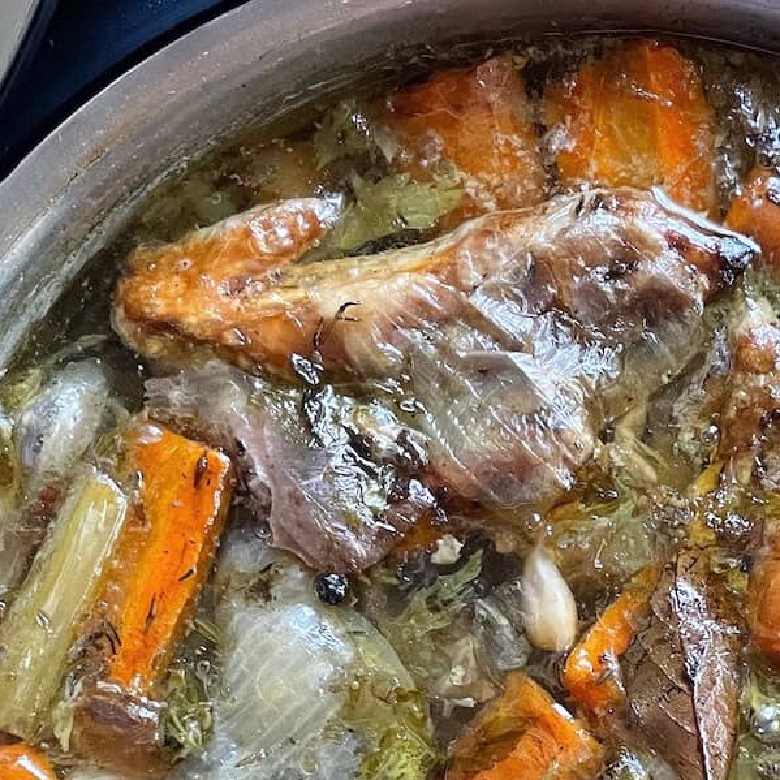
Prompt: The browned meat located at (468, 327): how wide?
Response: ~4.4 cm

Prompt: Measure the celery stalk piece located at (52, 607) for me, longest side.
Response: ~4.3 cm

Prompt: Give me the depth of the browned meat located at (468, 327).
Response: ~35.1 cm

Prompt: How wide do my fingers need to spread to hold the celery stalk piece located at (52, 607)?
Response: ~1.1 cm

